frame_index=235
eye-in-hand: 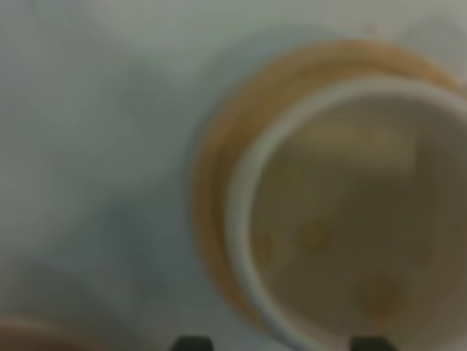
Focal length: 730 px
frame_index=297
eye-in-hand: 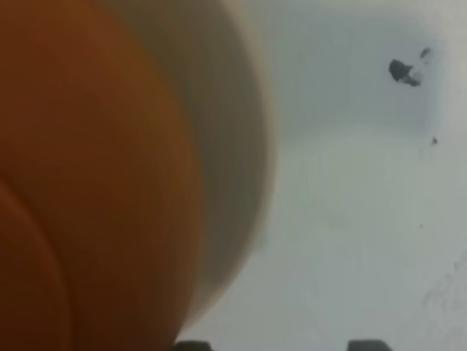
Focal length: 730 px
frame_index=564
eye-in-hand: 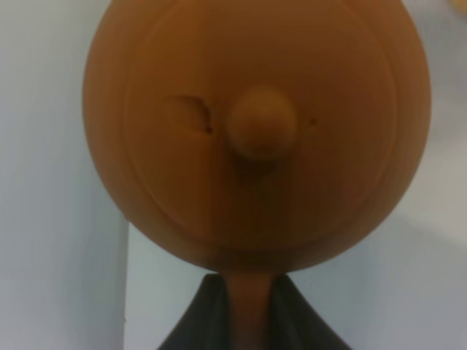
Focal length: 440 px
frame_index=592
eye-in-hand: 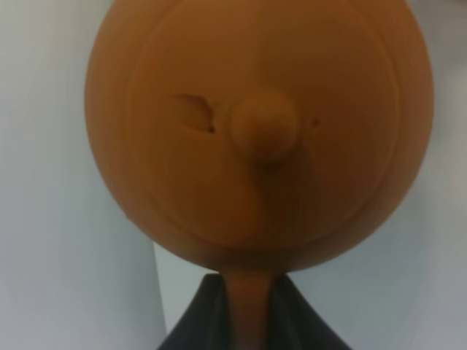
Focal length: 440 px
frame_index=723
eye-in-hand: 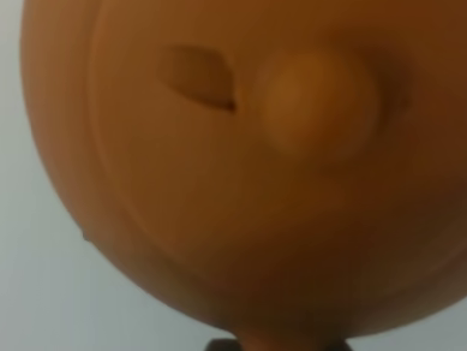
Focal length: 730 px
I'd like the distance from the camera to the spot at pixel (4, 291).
0.262 meters
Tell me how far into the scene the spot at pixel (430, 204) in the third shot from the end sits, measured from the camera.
0.165 meters
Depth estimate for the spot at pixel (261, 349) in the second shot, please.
0.175 meters
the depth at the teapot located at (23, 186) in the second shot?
0.087 meters
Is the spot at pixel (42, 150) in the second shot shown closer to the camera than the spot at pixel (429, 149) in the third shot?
yes
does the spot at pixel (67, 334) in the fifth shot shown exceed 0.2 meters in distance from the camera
yes
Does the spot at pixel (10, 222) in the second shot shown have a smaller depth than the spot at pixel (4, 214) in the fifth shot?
yes
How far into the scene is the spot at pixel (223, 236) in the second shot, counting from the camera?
0.159 meters
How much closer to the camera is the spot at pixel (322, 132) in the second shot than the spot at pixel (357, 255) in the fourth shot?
0.024 meters
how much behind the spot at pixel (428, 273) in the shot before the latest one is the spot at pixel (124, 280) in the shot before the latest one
0.121 meters
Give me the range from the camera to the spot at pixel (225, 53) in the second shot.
0.139 meters
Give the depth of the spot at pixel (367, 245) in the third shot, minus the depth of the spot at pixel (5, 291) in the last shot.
-0.081 meters
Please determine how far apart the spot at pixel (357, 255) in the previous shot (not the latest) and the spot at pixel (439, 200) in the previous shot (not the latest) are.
0.040 meters
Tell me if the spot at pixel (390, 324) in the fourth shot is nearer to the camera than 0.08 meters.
no
